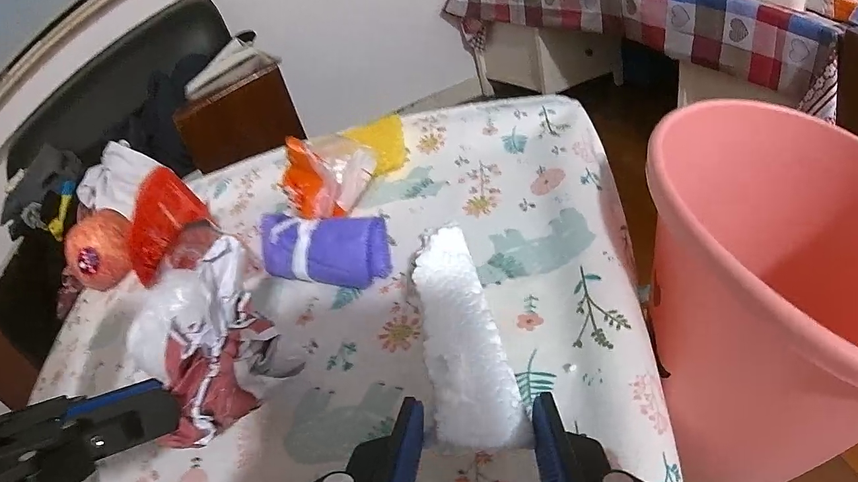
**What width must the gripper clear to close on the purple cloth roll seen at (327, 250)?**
Roughly 35 mm

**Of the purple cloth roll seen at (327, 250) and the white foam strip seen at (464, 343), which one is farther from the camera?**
The purple cloth roll

